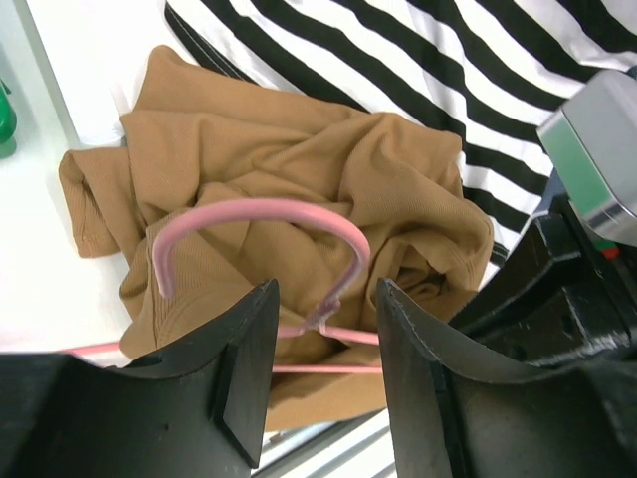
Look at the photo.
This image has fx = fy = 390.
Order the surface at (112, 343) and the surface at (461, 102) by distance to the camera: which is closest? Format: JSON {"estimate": "surface at (112, 343)"}
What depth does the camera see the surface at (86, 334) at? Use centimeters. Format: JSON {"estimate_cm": 25}
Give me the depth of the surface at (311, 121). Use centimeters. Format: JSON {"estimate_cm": 30}
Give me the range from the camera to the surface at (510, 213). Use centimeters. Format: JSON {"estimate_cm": 35}
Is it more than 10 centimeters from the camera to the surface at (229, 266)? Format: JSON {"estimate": true}
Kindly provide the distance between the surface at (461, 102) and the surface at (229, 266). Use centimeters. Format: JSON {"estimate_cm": 23}
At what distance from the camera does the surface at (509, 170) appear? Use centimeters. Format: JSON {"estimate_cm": 34}
